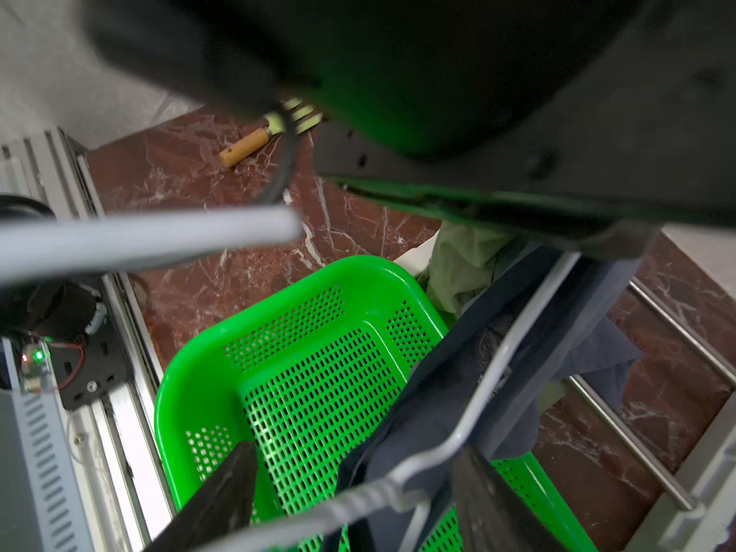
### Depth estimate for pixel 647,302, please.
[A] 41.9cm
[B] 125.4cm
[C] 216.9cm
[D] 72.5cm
A

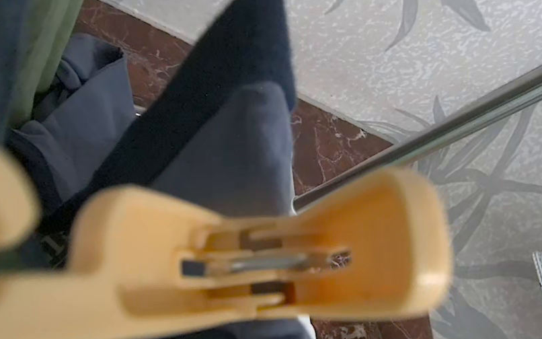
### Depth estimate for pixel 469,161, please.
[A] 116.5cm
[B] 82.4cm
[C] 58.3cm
B

